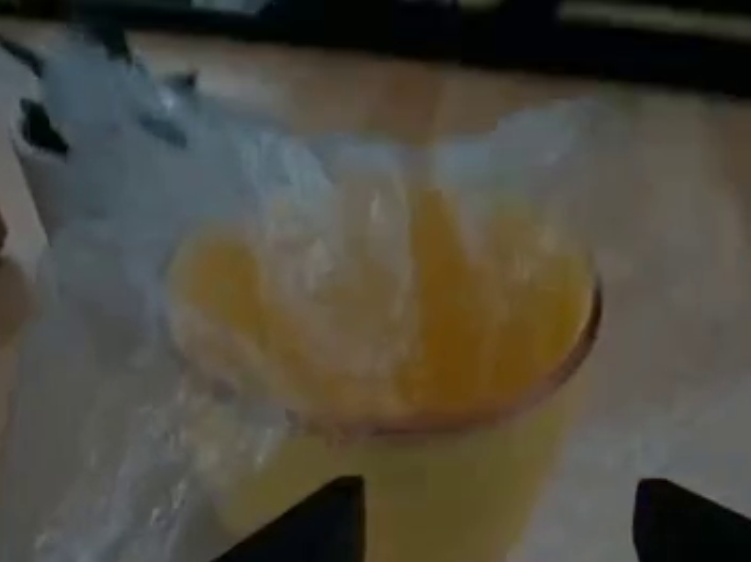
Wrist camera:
**Question:** Where in the image do you see the yellow mug, and how far from the camera (in inches)?
**Answer:** (395, 434), 4.3 inches

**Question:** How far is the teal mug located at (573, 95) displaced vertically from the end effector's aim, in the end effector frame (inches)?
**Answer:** The camera can't see the teal mug from here.

